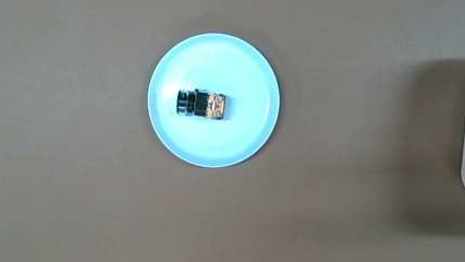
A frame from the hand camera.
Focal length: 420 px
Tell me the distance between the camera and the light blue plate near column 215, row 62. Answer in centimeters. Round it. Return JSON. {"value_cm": 60}
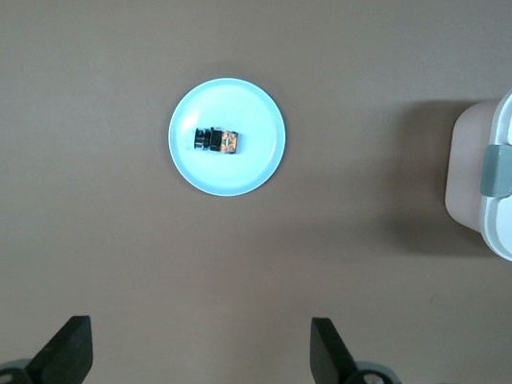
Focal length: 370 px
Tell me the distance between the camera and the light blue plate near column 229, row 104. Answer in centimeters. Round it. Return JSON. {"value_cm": 59}
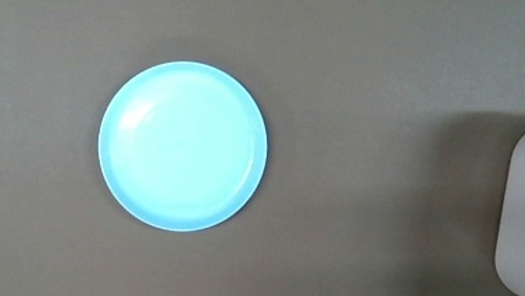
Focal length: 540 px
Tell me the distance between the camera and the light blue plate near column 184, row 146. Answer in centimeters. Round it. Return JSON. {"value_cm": 60}
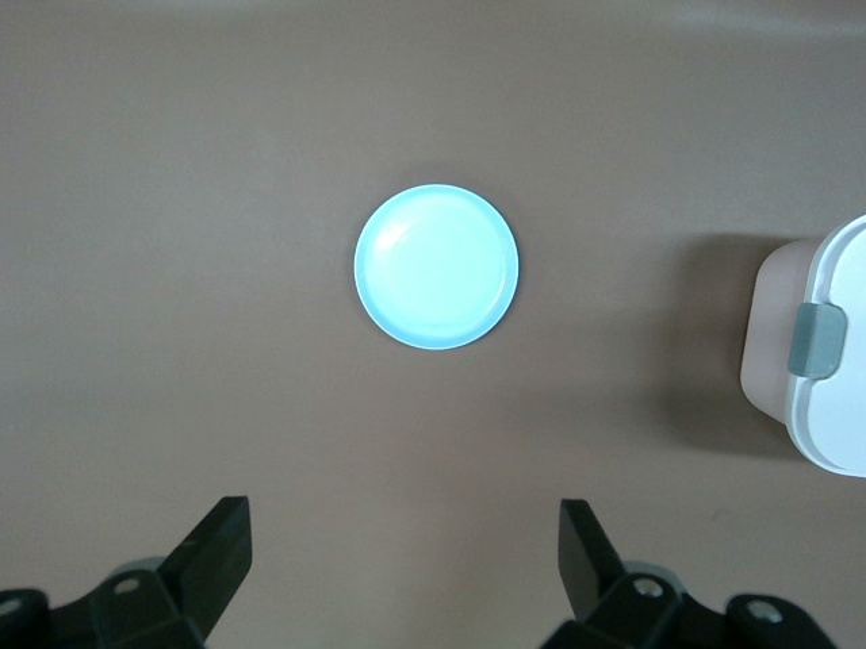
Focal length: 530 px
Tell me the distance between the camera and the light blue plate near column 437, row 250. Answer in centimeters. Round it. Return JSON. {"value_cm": 60}
